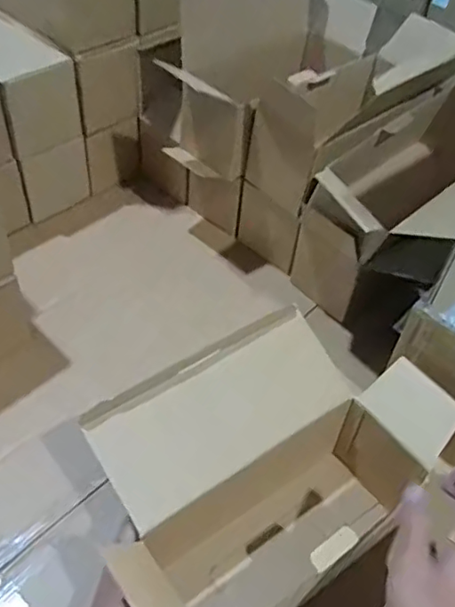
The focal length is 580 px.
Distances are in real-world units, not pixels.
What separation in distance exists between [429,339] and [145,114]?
1.649 feet

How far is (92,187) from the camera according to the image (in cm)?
80.4

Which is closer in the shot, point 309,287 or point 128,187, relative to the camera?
point 309,287

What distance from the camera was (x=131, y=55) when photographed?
73.6cm

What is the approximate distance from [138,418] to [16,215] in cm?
41.4

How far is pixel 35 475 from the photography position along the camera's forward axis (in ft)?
1.724

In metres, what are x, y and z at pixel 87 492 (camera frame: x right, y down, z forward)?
(-0.127, 0.171, 0.518)

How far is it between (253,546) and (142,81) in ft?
1.926

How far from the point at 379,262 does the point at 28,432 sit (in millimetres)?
404

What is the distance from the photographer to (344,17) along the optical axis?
0.750m

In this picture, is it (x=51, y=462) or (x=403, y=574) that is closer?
(x=403, y=574)

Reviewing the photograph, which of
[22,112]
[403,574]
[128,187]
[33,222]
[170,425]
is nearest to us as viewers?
[403,574]

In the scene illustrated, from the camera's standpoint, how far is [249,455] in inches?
17.58

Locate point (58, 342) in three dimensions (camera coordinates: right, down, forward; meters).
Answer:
(-0.192, 0.045, 0.658)

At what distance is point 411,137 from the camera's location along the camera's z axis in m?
0.746

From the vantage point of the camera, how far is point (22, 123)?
2.220 ft

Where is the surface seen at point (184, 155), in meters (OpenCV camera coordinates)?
(-0.052, -0.177, 0.708)

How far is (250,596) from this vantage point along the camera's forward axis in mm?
465

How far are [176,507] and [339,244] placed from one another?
1.116ft

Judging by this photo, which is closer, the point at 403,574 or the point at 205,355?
the point at 403,574

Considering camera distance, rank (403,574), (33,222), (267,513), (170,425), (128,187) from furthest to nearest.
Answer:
(128,187) → (33,222) → (267,513) → (170,425) → (403,574)

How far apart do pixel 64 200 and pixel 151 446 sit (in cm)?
45.8

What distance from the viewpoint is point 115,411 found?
427 mm
